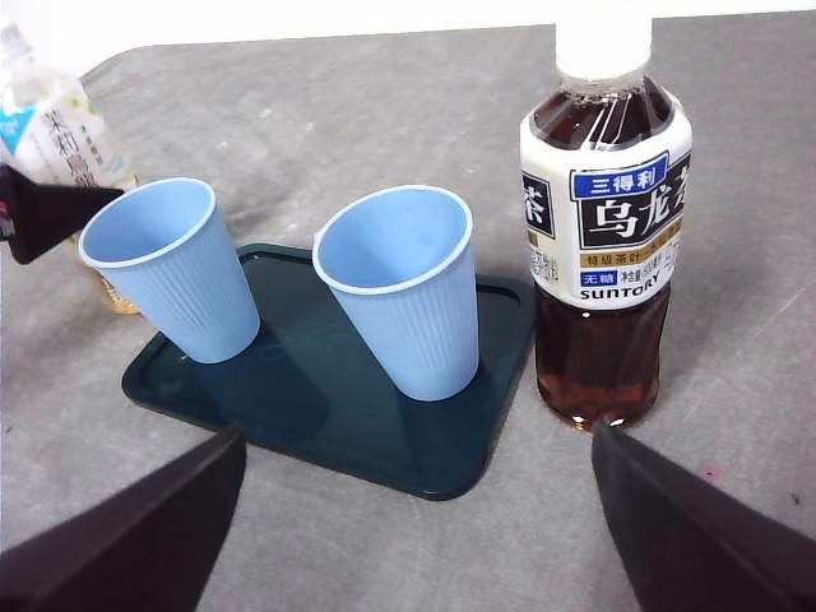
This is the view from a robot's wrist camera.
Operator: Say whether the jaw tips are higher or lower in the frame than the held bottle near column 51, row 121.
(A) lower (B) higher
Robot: (A)
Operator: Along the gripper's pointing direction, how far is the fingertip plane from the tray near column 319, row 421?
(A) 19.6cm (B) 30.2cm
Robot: (A)
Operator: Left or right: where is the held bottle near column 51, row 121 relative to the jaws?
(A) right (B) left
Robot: (B)
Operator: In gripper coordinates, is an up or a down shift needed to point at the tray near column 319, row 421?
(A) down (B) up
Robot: (A)
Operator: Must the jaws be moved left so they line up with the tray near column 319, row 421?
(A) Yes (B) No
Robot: (A)
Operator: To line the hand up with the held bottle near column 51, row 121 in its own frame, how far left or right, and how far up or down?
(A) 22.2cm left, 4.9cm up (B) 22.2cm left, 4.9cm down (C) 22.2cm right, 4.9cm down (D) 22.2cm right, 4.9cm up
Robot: (A)
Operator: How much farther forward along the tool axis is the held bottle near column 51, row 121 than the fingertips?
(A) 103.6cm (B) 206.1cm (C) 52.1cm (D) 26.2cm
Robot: (D)
